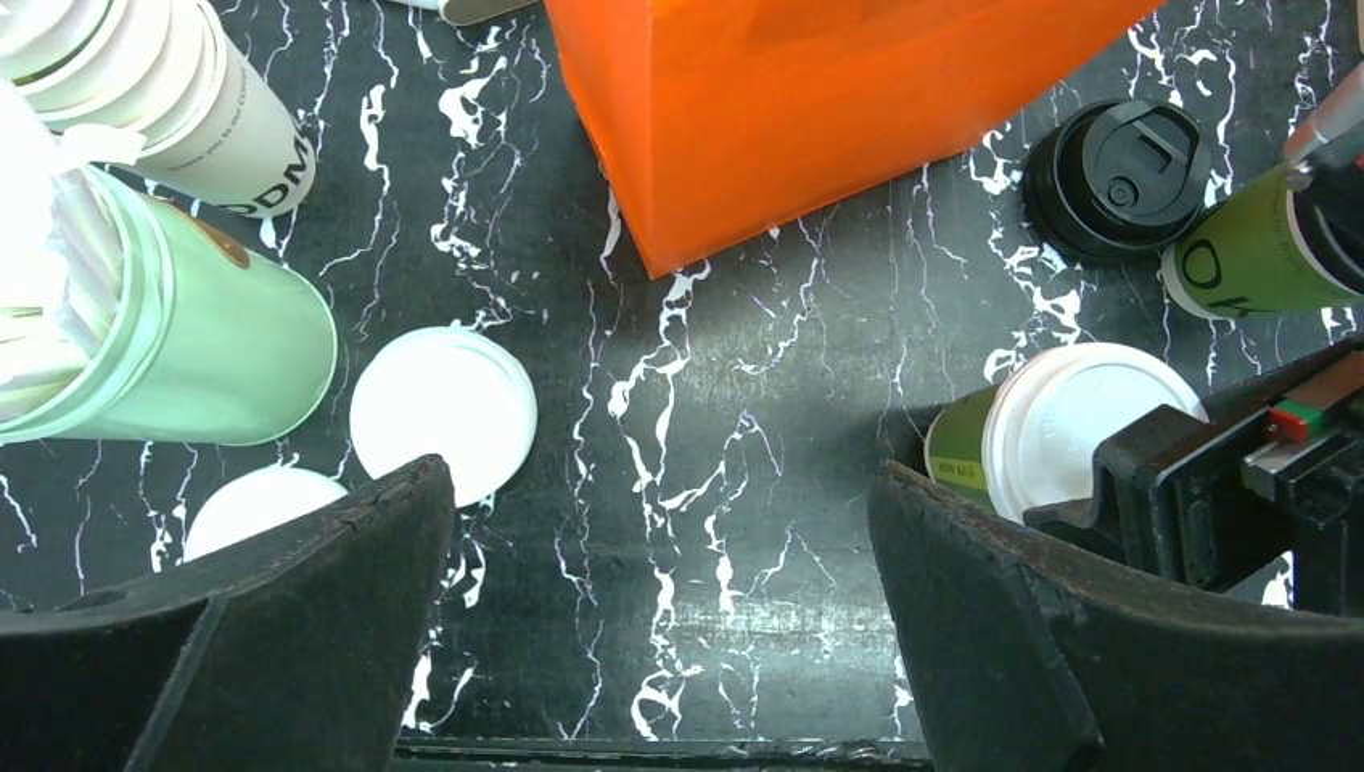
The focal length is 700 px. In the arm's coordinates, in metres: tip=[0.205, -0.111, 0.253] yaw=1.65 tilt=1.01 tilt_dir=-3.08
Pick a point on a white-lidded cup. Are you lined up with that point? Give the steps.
White-lidded cup: pixel (116, 57)
Spot straight below the gripper: (653, 480)
Error right in the picture ~ -0.195 m
Error up in the picture ~ 0.150 m
Picture right, in the arm's axes = (cos(yaw), sin(yaw)) = (cos(1.65), sin(1.65)) = (-0.079, 0.997)
Picture up, in the arm's axes = (-sin(yaw), cos(yaw)) = (-0.997, -0.079)
Move = error right * picture right + error up * picture up = -0.195 * (-0.079, 0.997) + 0.150 * (-0.997, -0.079) = (-0.134, -0.206) m
New position = tip + move = (0.205, -0.111) + (-0.134, -0.206) = (0.071, -0.317) m
Length of the move = sqrt((-0.134)**2 + (-0.206)**2) = 0.246 m
Lined up (within 0.02 m)? 0.246 >= 0.02, so no
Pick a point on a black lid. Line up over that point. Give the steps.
Black lid: pixel (1120, 168)
Spot straight below the gripper: (653, 480)
Error right in the picture ~ 0.249 m
Error up in the picture ~ 0.164 m
Picture right, in the arm's axes = (cos(yaw), sin(yaw)) = (cos(1.65), sin(1.65)) = (-0.079, 0.997)
Picture up, in the arm's axes = (-sin(yaw), cos(yaw)) = (-0.997, -0.079)
Move = error right * picture right + error up * picture up = 0.249 * (-0.079, 0.997) + 0.164 * (-0.997, -0.079) = (-0.183, 0.235) m
New position = tip + move = (0.205, -0.111) + (-0.183, 0.235) = (0.022, 0.124) m
Length of the move = sqrt((-0.183)**2 + 0.235**2) = 0.298 m
Lined up already (within 0.02 m)? 0.298 >= 0.02, so no
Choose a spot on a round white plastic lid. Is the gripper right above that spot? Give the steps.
Round white plastic lid: pixel (443, 401)
Spot straight below the gripper: (653, 480)
Error right in the picture ~ -0.109 m
Error up in the picture ~ 0.040 m
Picture right, in the arm's axes = (cos(yaw), sin(yaw)) = (cos(1.65), sin(1.65)) = (-0.079, 0.997)
Picture up, in the arm's axes = (-sin(yaw), cos(yaw)) = (-0.997, -0.079)
Move = error right * picture right + error up * picture up = -0.109 * (-0.079, 0.997) + 0.040 * (-0.997, -0.079) = (-0.031, -0.112) m
New position = tip + move = (0.205, -0.111) + (-0.031, -0.112) = (0.174, -0.223) m
Length of the move = sqrt((-0.031)**2 + (-0.112)**2) = 0.116 m
Lined up (within 0.02 m)? 0.116 >= 0.02, so no
